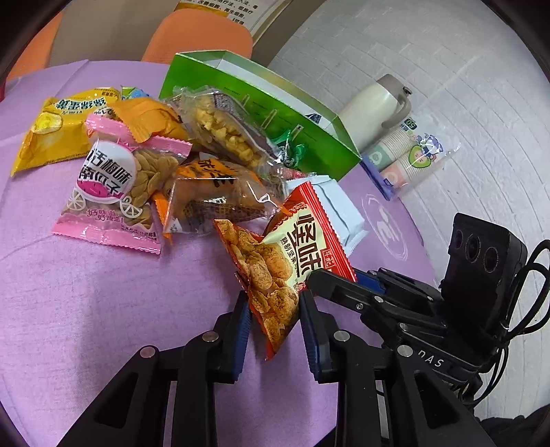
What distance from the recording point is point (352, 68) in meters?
0.528

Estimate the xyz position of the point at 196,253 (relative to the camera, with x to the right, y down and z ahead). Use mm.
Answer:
(-53, 8, 134)

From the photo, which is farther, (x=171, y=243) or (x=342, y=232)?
(x=342, y=232)

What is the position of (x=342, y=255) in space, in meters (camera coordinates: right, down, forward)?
(0.048, 0.010, 0.149)

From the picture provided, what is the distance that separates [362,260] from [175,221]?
21.9 centimetres

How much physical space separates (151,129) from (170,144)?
0.017 m

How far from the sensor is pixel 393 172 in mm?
450

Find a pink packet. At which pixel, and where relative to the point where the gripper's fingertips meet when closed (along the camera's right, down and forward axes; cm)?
(113,193), offset (-8.7, -6.1, -4.3)

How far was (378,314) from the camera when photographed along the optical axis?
11.2 cm

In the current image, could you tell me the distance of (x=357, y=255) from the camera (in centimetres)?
24.8

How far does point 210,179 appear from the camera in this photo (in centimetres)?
11.3

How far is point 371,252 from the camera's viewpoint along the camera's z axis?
0.275m

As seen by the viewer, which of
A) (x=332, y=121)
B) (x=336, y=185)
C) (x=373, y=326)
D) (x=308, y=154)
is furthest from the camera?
(x=332, y=121)

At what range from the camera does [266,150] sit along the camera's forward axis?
164mm

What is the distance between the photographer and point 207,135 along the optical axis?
0.134m

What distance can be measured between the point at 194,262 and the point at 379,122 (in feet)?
1.830

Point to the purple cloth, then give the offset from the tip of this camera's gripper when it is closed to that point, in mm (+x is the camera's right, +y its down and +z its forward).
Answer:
[103,309], offset (-93, 2, -49)

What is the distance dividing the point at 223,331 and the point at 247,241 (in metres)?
0.054

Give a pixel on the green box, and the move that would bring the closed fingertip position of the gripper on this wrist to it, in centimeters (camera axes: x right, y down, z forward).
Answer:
[275,113], offset (-0.1, -18.2, 8.3)

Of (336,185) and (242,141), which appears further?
(336,185)

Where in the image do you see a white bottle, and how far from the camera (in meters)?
(375, 107), 0.423 meters

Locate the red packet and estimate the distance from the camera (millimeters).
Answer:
[292, 261], 131 millimeters

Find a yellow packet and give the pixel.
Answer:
[55, 131]
